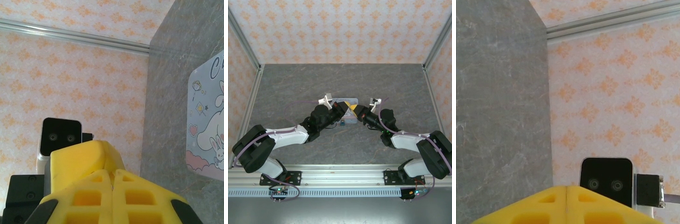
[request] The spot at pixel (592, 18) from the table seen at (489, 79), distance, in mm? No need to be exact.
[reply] 457
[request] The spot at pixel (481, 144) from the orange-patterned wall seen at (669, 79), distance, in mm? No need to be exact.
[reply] 521
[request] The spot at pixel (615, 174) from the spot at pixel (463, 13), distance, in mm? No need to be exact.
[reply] 316
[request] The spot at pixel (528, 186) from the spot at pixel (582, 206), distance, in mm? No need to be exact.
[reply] 444
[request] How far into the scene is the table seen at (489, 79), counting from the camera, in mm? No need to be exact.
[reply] 406
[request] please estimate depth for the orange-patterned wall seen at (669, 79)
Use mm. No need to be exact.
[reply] 678
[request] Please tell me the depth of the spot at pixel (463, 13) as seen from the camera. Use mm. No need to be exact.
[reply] 360
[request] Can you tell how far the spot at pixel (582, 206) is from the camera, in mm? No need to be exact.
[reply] 75
